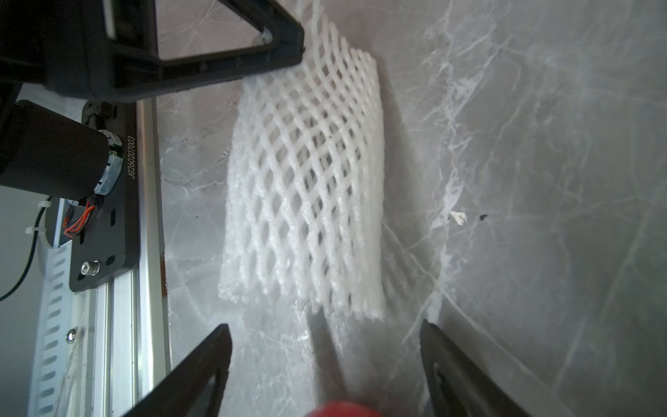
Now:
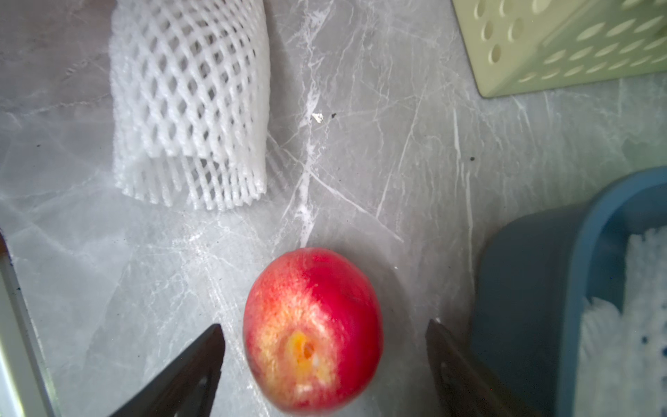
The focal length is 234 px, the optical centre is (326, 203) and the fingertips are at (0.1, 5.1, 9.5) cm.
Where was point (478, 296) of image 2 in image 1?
out of view
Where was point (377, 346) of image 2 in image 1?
out of view
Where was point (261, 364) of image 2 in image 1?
out of view
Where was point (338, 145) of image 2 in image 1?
[488, 260]
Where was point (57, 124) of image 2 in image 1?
[210, 200]
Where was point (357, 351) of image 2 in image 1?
out of view
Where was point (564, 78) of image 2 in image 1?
out of view
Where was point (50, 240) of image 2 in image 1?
[193, 303]
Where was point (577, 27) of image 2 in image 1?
out of view
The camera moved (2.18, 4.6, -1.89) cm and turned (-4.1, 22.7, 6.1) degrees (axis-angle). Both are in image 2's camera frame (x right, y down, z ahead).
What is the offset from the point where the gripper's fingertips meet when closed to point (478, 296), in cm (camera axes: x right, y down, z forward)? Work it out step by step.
In image 1: out of view, so can't triangulate
Estimated depth ≈ 13.3 cm
Right of the camera ≈ 8.7 cm
Down from the camera ≈ 4.9 cm
Offset = (right, down, depth) - fingertips = (8.7, 4.9, 13.3) - (0.1, 5.1, 9.5) = (8.6, -0.2, 3.8) cm
Would the fingertips close on that exact spot? no
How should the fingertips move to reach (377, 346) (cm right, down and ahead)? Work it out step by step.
In image 1: out of view, so can't triangulate
Estimated depth ≈ 10.1 cm
Right of the camera ≈ 2.2 cm
Down from the camera ≈ 5.7 cm
Offset = (right, down, depth) - fingertips = (2.2, 5.7, 10.1) - (0.1, 5.1, 9.5) = (2.1, 0.6, 0.6) cm
Would the fingertips close on that exact spot? maybe
